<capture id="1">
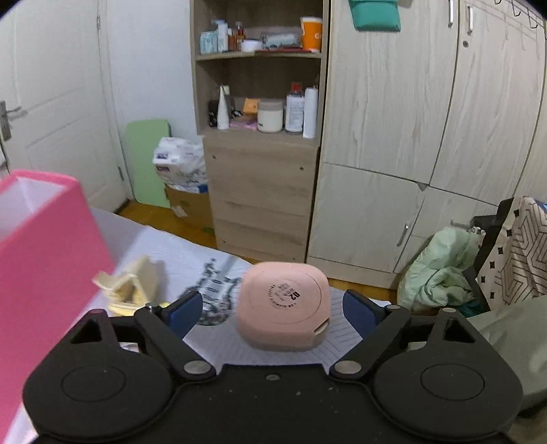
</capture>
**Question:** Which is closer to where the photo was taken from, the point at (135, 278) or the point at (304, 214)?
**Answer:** the point at (135, 278)

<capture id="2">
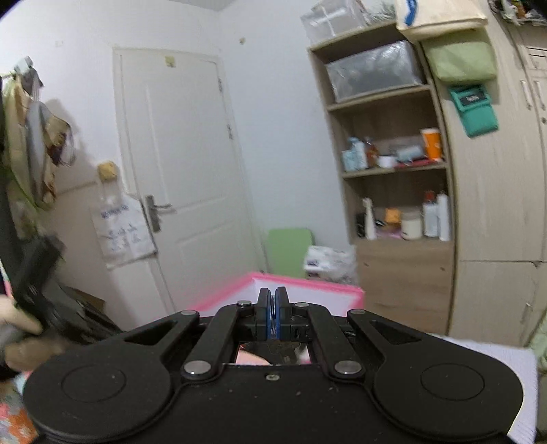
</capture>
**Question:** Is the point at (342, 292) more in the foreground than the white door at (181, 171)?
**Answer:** yep

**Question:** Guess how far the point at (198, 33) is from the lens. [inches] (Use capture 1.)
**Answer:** 27.0 inches

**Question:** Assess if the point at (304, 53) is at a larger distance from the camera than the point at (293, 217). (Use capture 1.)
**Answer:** nope

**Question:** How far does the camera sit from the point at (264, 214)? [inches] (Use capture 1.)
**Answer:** 41.5 inches

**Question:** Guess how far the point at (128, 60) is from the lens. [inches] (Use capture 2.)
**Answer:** 41.6 inches

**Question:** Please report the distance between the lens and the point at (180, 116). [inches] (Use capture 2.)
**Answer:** 53.6 inches

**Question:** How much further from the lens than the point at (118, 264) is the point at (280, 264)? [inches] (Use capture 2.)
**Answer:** 27.3 inches

